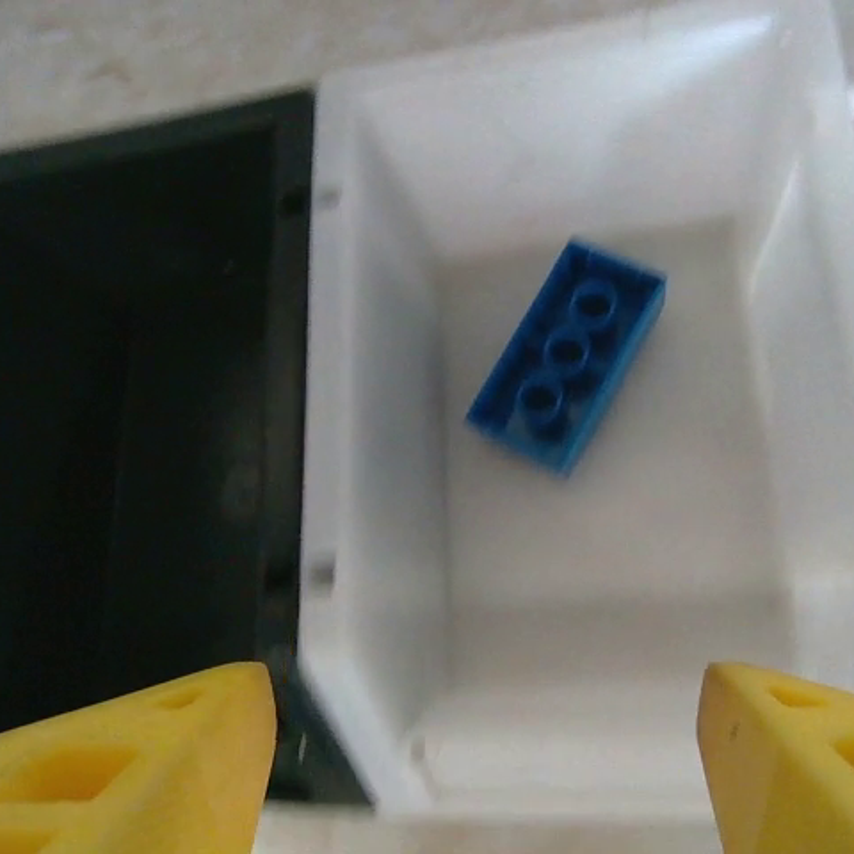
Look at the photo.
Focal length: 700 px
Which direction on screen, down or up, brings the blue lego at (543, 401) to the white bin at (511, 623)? down
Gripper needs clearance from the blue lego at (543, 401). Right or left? left
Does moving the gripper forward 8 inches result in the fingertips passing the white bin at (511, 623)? yes
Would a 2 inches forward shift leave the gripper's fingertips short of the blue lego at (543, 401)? yes
